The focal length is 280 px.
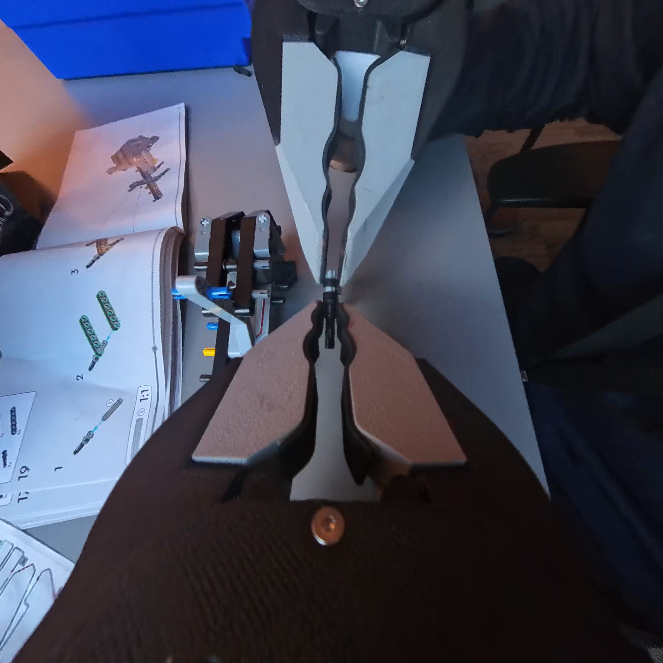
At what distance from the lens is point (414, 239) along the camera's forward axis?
21.2 centimetres

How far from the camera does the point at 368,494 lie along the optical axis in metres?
0.148

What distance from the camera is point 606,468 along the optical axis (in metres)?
0.171

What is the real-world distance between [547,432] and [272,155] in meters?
0.330

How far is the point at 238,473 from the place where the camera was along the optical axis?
0.062m

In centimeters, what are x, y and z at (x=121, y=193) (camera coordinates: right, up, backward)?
(-19.7, 13.0, -26.1)

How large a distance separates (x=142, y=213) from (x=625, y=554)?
43.0 cm

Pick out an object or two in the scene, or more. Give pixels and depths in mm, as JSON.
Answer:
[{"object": "grey table", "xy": [430, 287], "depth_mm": 194}, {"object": "open instruction booklet", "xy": [89, 340], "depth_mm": 186}, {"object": "blue bin", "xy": [125, 36], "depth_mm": 317}]

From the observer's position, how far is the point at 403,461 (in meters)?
0.064

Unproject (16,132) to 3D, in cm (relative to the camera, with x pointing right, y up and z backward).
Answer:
(-37.1, 23.4, -32.7)

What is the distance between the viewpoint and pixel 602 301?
0.610 ft

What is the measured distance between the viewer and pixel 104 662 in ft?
0.120

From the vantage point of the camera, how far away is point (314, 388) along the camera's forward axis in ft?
0.288

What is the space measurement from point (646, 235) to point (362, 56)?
183 mm

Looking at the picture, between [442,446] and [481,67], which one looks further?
[481,67]

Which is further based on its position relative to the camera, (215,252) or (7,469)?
(7,469)

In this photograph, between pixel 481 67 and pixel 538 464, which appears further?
pixel 481 67

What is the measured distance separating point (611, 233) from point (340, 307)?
19.2 cm
